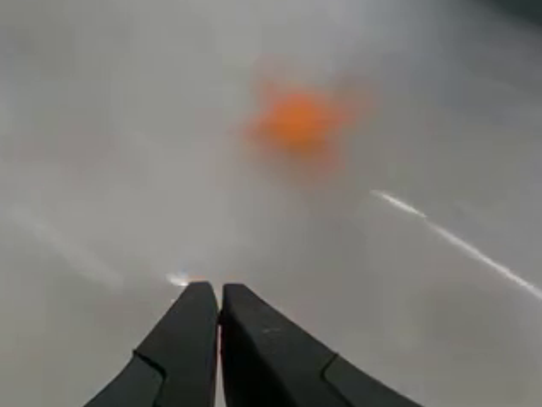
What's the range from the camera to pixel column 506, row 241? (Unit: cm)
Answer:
About 15.4 centimetres
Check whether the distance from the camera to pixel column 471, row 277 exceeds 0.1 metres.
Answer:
Yes
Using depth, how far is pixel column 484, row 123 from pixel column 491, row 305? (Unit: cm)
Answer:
About 4.7 centimetres
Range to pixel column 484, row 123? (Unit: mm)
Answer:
About 157 millimetres
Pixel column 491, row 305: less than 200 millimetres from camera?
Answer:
Yes
